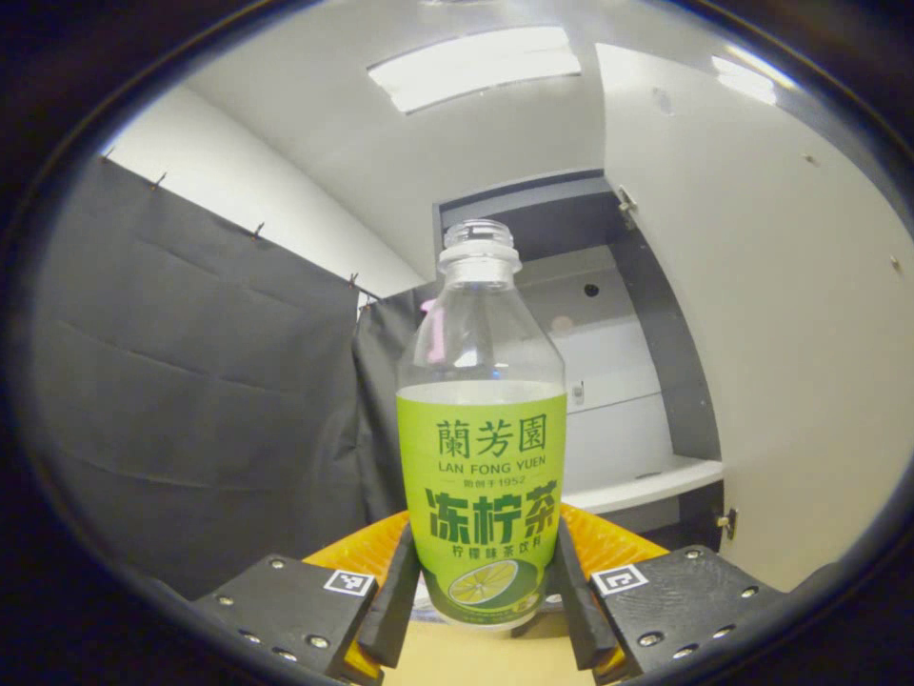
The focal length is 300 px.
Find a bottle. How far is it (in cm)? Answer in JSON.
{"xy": [480, 368], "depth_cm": 9.0}
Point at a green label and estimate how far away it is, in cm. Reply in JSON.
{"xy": [480, 449], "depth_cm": 8.3}
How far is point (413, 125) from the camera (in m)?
1.41
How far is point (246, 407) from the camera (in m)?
0.77
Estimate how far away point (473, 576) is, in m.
0.08
